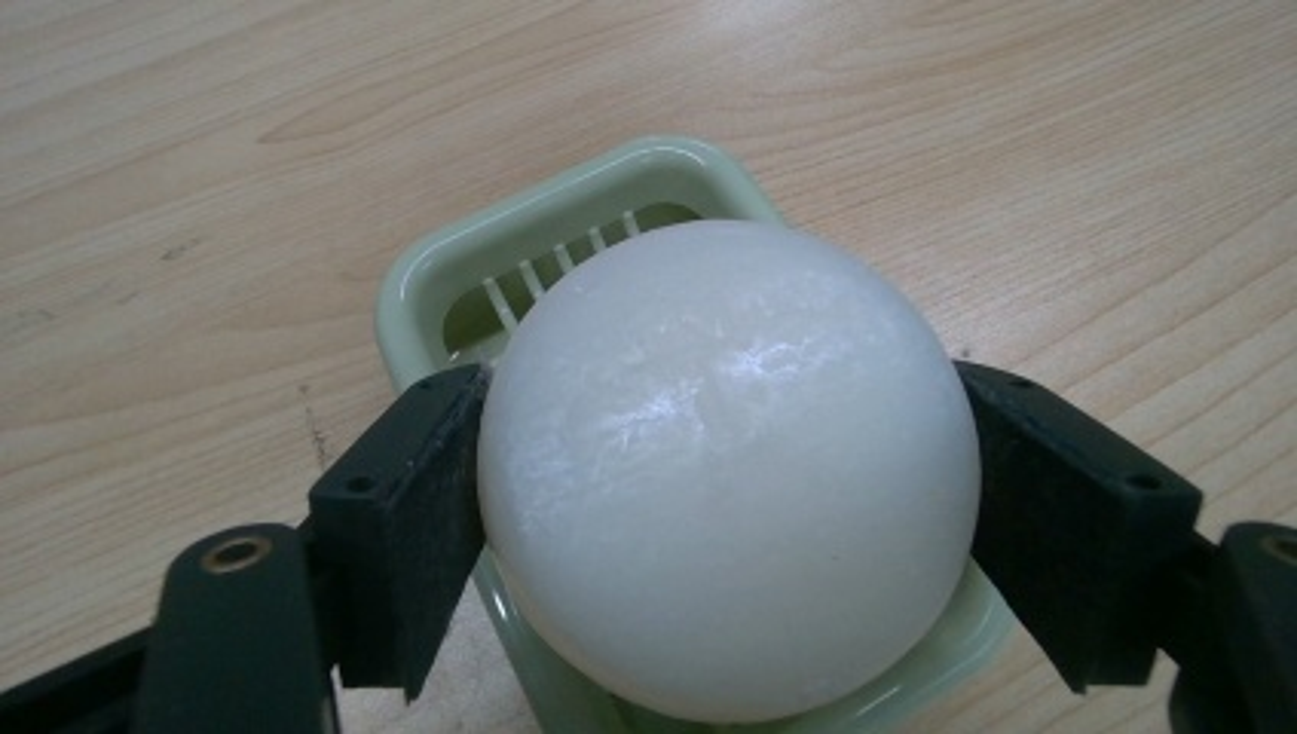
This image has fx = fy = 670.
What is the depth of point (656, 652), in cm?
7.0
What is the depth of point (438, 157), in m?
0.19
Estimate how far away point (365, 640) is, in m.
0.07
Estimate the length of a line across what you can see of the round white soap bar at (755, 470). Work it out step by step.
Physical span ≈ 5.9 cm
Edges: (481, 470), (977, 470)
Span in pixels = 977 - 481 = 496 px
